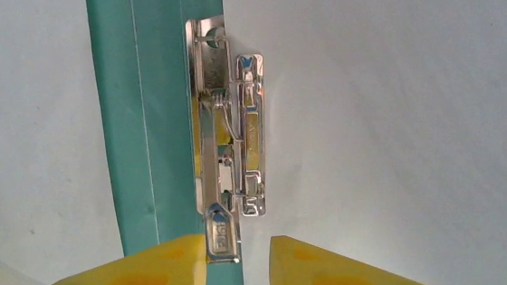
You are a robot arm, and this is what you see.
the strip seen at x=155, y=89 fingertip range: 8.3 centimeters
